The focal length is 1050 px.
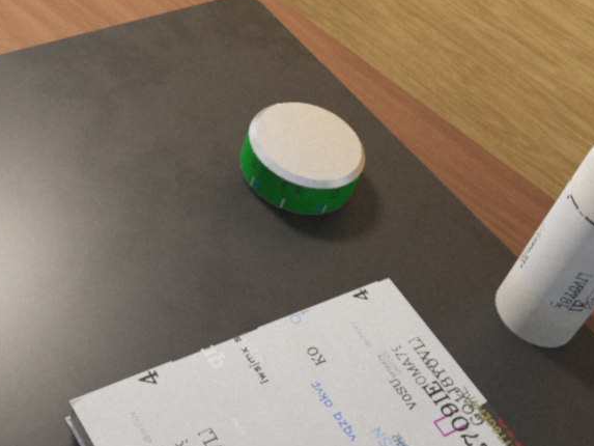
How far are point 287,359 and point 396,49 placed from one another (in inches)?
28.54

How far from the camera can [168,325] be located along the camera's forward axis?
2.110 ft

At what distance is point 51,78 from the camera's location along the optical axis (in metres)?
0.760

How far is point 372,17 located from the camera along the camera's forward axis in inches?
50.34

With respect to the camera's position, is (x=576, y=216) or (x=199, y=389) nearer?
(x=199, y=389)

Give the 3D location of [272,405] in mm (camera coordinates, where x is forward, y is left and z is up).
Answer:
(603, 14, -104)

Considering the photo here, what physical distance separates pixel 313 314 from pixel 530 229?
8.78 inches

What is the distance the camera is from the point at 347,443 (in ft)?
1.968

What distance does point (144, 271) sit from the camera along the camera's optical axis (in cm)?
66.6

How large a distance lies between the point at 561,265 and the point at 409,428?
14.7 cm

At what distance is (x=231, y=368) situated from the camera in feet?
2.007

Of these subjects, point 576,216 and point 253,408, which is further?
point 576,216

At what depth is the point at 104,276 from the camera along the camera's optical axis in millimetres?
654

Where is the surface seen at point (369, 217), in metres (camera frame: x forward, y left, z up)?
(0.756, -0.052, 0.004)

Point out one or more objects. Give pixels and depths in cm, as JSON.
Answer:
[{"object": "can", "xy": [302, 158], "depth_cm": 72.5}]

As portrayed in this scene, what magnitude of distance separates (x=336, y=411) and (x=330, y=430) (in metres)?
0.014

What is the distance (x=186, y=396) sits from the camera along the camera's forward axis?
59.1 centimetres
